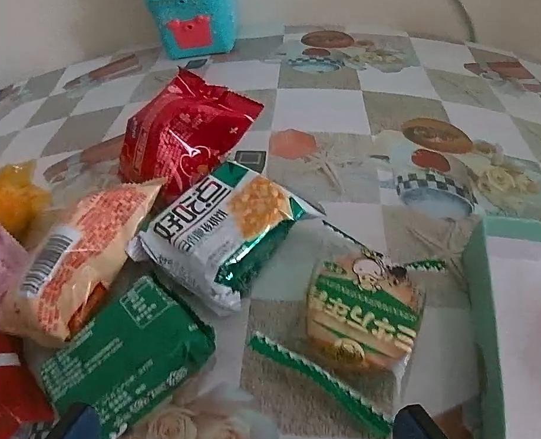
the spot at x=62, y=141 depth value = 28 centimetres
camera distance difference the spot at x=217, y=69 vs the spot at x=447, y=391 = 19 centimetres
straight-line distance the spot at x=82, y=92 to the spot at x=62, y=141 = 9 centimetres
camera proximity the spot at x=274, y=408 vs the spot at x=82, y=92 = the spot at x=274, y=408
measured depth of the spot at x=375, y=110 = 25 centimetres
